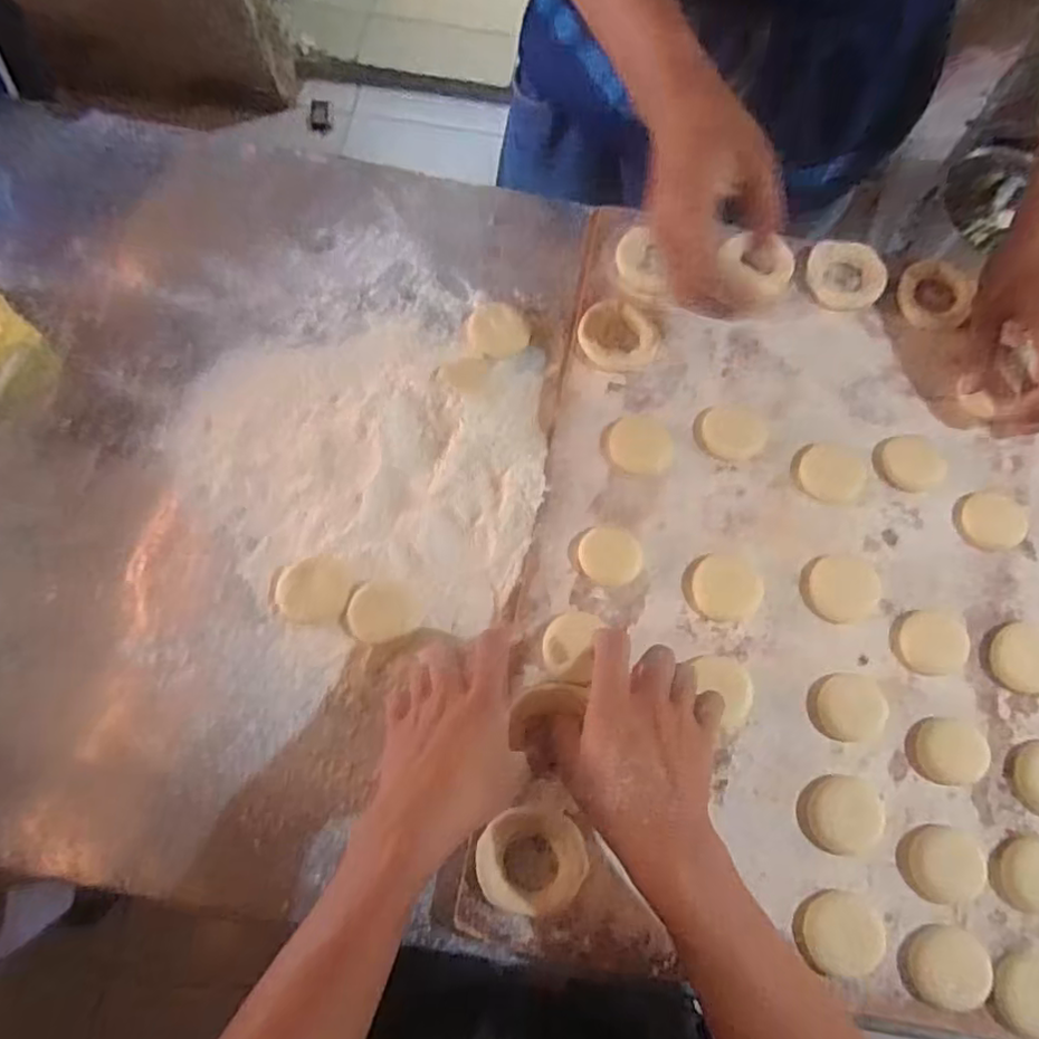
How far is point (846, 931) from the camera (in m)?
0.454
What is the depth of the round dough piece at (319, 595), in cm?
53.7
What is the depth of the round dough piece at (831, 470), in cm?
55.4
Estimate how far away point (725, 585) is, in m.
0.520
